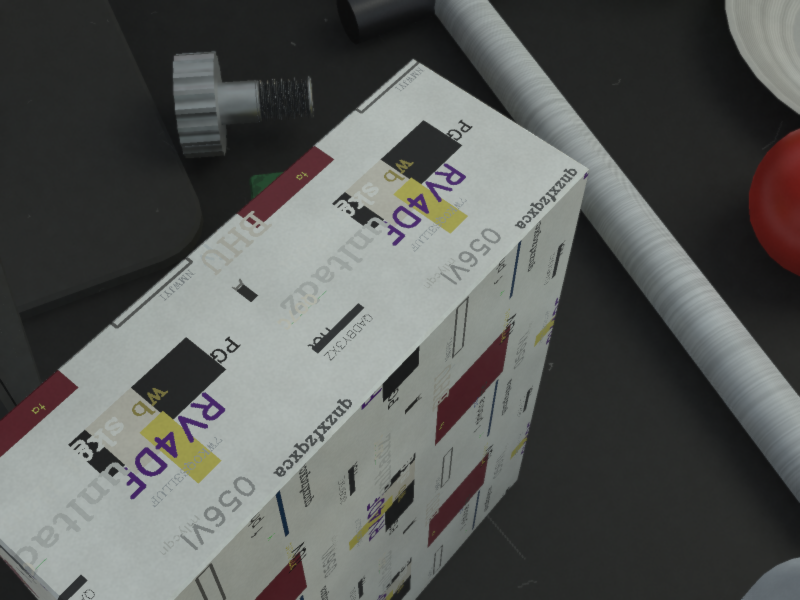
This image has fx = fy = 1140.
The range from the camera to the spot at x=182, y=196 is 522 mm.
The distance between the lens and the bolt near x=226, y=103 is 524 mm.
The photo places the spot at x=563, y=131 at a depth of 524 mm.
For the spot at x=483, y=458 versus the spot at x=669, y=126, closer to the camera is the spot at x=483, y=458.
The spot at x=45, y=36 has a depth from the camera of 575 mm.
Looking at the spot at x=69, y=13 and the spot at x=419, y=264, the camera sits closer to the spot at x=419, y=264.
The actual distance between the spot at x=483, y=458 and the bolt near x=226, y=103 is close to 226 mm.
